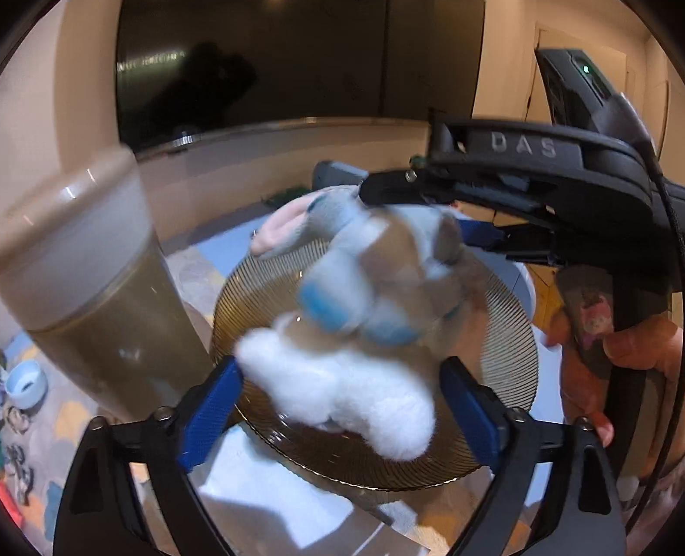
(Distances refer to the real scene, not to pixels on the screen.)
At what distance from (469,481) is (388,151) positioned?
769 mm

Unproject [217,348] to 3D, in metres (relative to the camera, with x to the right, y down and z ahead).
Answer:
(-0.082, 0.046, 0.159)

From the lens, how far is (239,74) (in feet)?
0.759

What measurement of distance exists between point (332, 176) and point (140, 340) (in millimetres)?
440

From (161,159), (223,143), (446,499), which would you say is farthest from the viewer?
(223,143)

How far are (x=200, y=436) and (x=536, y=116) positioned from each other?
8.242 ft

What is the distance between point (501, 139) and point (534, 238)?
0.291 ft

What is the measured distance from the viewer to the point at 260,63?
0.787 feet

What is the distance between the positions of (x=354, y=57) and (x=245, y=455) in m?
0.510

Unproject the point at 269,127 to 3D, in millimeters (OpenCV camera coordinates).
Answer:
(-96, -200, 307)

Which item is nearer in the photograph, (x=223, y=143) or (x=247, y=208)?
(x=223, y=143)

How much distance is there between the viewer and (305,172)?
536 millimetres

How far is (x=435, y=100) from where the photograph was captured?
555mm

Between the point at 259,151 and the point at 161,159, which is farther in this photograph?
the point at 259,151

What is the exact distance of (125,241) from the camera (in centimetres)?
6.4

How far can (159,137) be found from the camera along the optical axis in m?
0.207

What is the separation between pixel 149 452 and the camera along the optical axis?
1.82 inches

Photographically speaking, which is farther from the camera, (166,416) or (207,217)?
(207,217)

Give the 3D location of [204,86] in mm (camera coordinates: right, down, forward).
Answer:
(-152, -215, 212)

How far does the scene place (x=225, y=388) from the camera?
88 mm

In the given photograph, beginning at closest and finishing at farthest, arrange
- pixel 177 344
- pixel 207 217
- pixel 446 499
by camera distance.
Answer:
1. pixel 177 344
2. pixel 446 499
3. pixel 207 217

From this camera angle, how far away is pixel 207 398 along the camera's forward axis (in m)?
0.074

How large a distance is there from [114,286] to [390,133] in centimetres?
76.2
